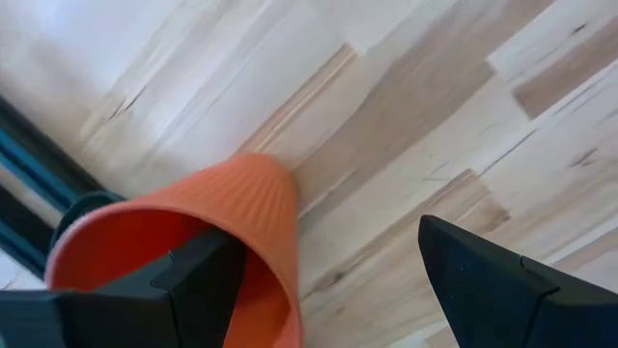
Q: how far away is the spot at pixel (326, 215) from the camera in this shot
In centimetres, please.
A: The camera depth at the spot at pixel (326, 215) is 19.7 cm.
Q: how far away is the spot at pixel (144, 57) from the camera in this shot
In centimetres, please.
A: The camera depth at the spot at pixel (144, 57) is 17.2 cm.
Q: how far away is the spot at pixel (429, 75) from the camera in this shot
In centimetres, please.
A: The camera depth at the spot at pixel (429, 75) is 16.7 cm.
Q: how far away is the spot at pixel (245, 44) from the camera in this shot
In centimetres, please.
A: The camera depth at the spot at pixel (245, 44) is 16.7 cm.
Q: how far away is the spot at pixel (191, 304) from the camera in this shot
In centimetres, please.
A: The camera depth at the spot at pixel (191, 304) is 6.5 cm.
Q: how far away is the spot at pixel (186, 60) from the camera in this shot
In centimetres, please.
A: The camera depth at the spot at pixel (186, 60) is 17.1 cm.
Q: What's the depth to the spot at pixel (447, 130), in centimetres?
A: From the viewpoint of this photo, the spot at pixel (447, 130) is 17.6 cm away.
